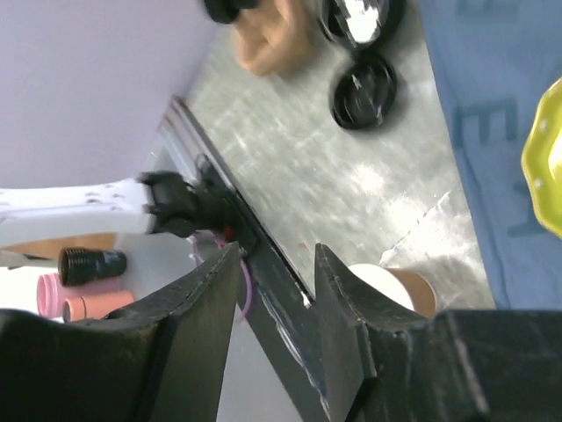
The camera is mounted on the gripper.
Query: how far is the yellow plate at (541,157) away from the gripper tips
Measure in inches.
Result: 10.4
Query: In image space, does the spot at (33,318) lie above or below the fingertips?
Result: below
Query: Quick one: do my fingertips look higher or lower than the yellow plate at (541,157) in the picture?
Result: lower
